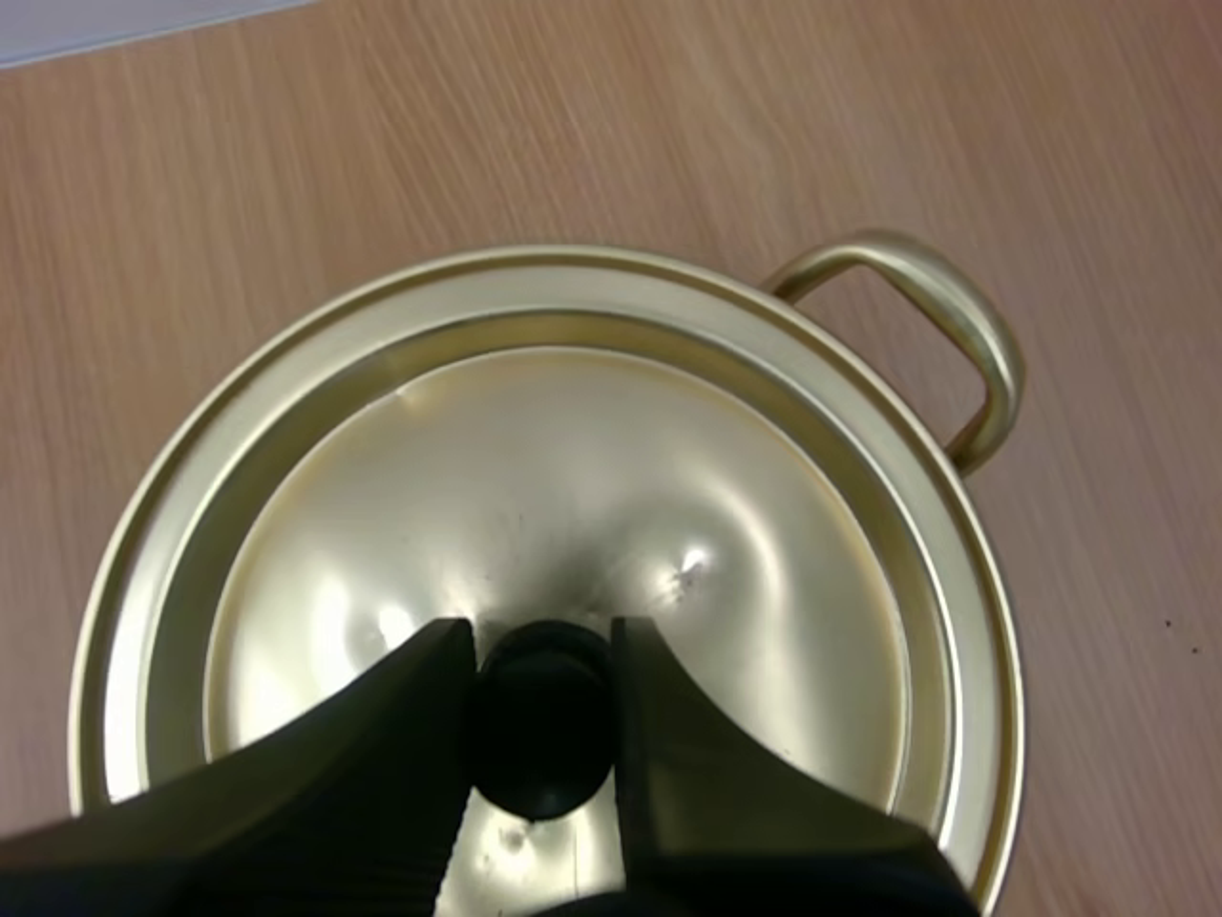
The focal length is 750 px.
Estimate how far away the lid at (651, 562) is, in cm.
14.1
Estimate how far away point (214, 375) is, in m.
0.216
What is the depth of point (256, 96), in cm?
22.7
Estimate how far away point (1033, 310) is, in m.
0.229
